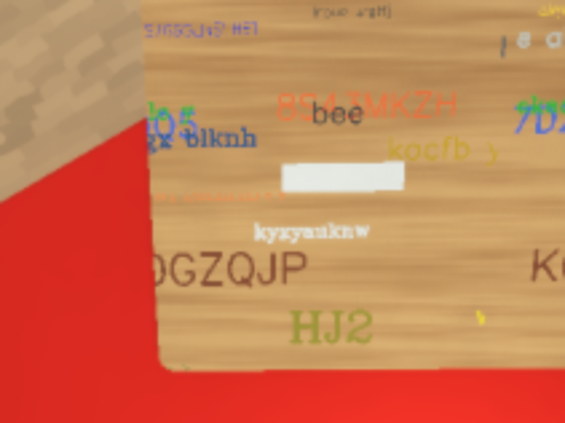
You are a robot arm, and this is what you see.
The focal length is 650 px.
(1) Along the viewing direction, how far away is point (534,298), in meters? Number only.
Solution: 0.327
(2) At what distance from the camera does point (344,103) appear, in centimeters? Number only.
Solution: 31.9
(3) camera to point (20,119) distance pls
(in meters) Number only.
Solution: 1.172
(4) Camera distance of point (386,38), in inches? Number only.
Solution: 12.5
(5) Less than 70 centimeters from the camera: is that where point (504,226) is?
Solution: Yes
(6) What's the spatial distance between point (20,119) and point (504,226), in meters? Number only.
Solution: 1.034
